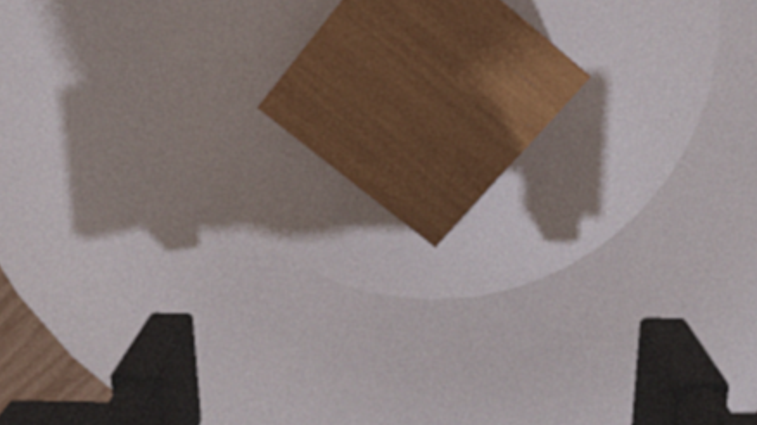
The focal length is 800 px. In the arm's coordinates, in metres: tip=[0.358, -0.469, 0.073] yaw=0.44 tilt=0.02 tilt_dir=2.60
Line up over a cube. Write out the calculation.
Cube: at (422, 85)
Where the gripper would land: (414, 255)
Error right in the image ≈ 0.002 m
Error up in the image ≈ 0.059 m
Image right, in the arm's axes = (cos(yaw), sin(yaw)) = (cos(0.44), sin(0.44)) = (0.905, 0.426)
Image up, in the arm's axes = (-sin(yaw), cos(yaw)) = (-0.426, 0.905)
Move = error right * image right + error up * image up = 0.002 * (0.905, 0.426) + 0.059 * (-0.426, 0.905) = (-0.023, 0.054) m
New position = tip + move = (0.358, -0.469) + (-0.023, 0.054) = (0.335, -0.415) m
Distance to move = sqrt((-0.023)^2 + 0.054^2) = 0.059 m
Lined up already (within 0.02 m)? 0.059 >= 0.02, so no
